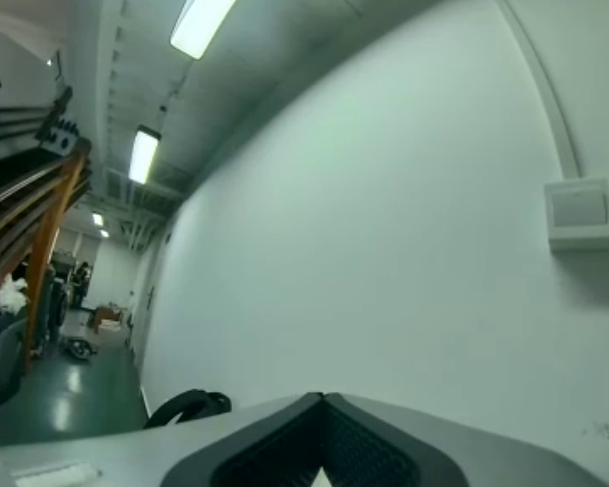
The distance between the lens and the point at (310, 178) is 804 mm.
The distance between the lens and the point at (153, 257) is 3647 mm.
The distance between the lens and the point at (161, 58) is 1465 mm.
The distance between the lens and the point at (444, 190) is 419 mm.
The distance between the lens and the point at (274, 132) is 1245 mm.
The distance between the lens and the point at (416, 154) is 496 mm.
